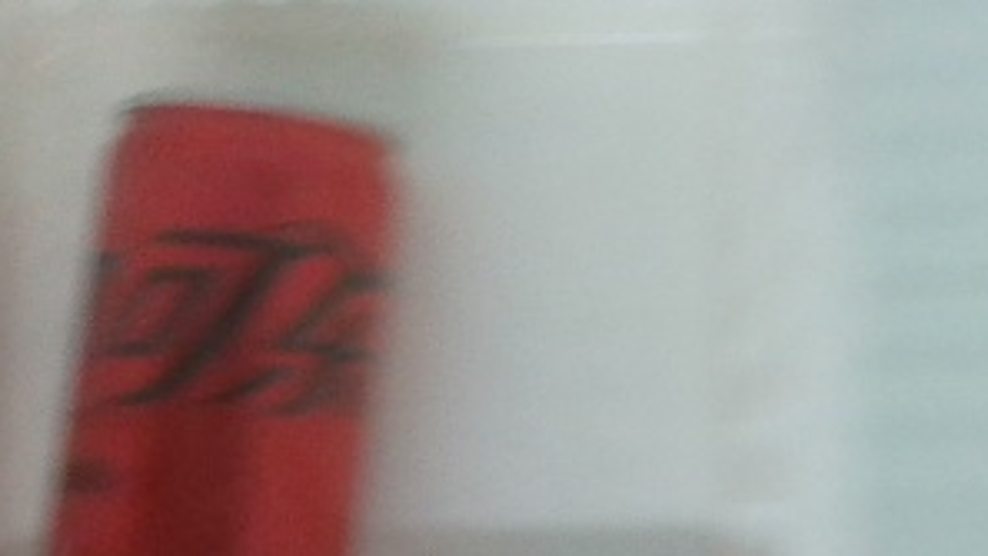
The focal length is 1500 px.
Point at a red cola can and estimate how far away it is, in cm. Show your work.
Position in the image: (247, 194)
Endpoints: (64, 469), (354, 508)
Span in pixels = √((354 - 64)² + (508 - 469)²) = 293 px
Physical span ≈ 4.7 cm
Distance = focal length · physical span / span in pixels = 1500 · 4.7 / 293 = 24.1 cm
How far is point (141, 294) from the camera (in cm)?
25.0
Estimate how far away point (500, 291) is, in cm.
30.5
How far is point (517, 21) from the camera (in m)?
0.309
